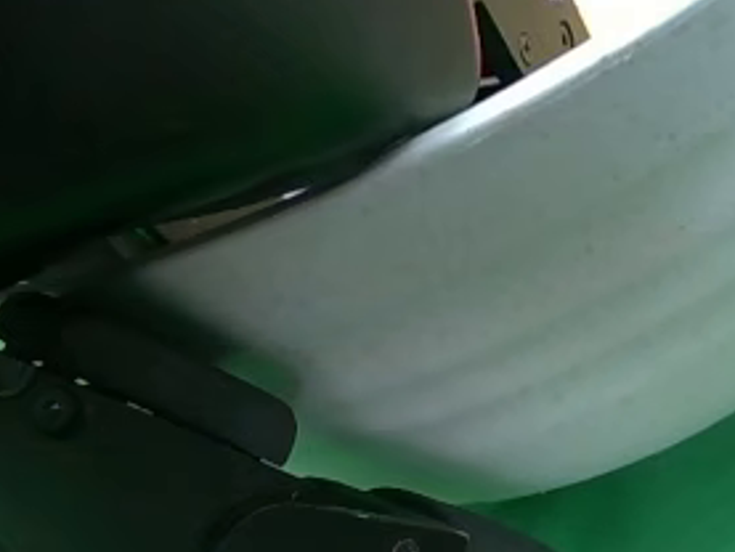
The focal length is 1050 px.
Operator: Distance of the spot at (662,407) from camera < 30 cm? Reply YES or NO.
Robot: YES
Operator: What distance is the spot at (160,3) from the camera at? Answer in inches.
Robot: 3.2 in
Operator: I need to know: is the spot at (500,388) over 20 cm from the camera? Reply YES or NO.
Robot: NO
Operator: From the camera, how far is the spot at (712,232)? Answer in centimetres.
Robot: 10.1 cm
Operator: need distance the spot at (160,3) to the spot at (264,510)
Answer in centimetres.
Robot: 4.8 cm
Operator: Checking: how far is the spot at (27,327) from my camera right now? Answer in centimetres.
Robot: 10.0 cm
